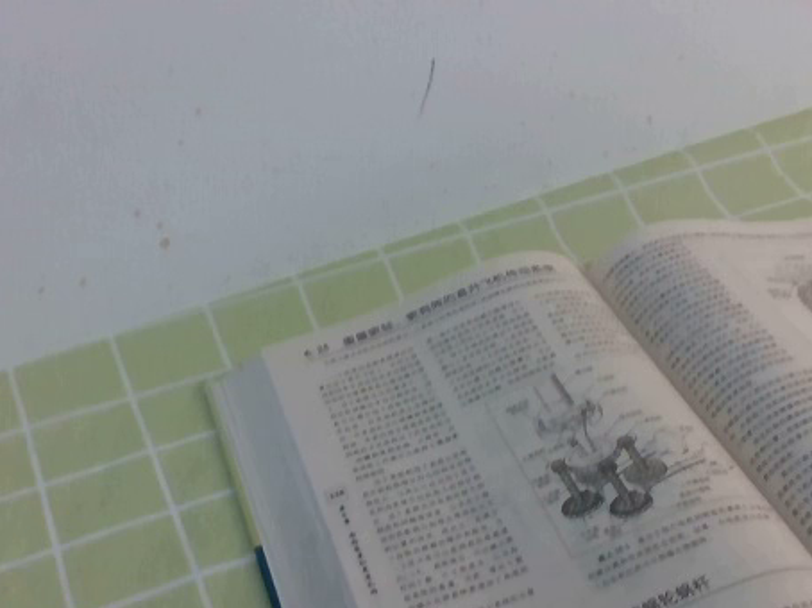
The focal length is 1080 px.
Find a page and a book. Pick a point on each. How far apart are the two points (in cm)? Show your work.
Page: at (582, 594), depth ≈ 38.8 cm
Book: at (558, 496), depth ≈ 42.5 cm
Offset across the image ≈ 3.4 cm
Depth offset = 42.5 − 38.8 = 3.7 cm
Total distance = √(offset across the image² + depth offset²) = √(3.4² + 3.7²) = 5.0 cm
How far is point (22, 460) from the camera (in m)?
0.49
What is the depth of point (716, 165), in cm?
67.7
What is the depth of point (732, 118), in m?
0.67
